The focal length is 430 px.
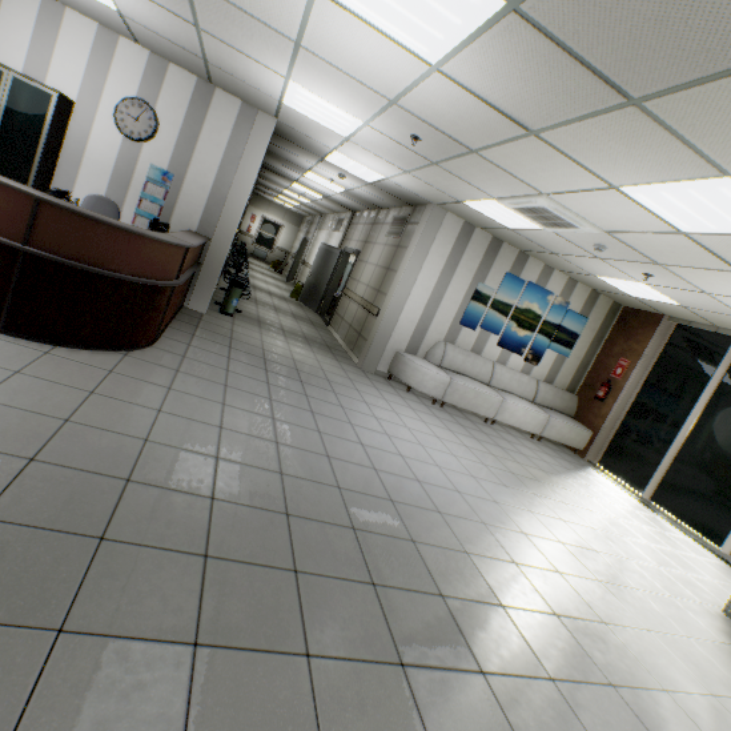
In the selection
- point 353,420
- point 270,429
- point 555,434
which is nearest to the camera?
point 270,429

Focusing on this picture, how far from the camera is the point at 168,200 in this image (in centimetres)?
642

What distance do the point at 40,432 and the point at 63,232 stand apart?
1.78m

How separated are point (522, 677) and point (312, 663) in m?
1.26

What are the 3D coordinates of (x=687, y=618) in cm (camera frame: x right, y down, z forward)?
(293, 229, 403)

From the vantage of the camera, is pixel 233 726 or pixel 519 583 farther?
pixel 519 583

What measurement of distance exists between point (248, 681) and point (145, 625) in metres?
0.47

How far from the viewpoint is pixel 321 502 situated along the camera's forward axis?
126 inches

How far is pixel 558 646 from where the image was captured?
282cm

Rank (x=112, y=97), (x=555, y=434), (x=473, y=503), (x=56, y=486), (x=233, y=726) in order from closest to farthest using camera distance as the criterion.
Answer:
1. (x=233, y=726)
2. (x=56, y=486)
3. (x=473, y=503)
4. (x=112, y=97)
5. (x=555, y=434)

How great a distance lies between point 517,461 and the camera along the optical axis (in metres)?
6.66

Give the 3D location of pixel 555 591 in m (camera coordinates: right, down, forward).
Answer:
(1.50, 1.77, 3.45)

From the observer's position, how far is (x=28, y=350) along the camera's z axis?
3431 millimetres

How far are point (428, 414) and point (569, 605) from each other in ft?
12.7

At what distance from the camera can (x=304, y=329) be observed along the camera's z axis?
9.58 metres

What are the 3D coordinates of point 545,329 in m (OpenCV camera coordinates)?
(3.76, -0.77, 8.96)

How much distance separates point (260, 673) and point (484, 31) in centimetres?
361

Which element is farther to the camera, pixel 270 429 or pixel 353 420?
pixel 353 420

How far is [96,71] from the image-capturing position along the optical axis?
18.7 ft

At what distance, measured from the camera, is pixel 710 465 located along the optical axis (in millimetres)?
7176

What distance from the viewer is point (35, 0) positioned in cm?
530

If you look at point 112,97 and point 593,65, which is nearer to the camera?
point 593,65

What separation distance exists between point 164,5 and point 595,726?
6.61 meters
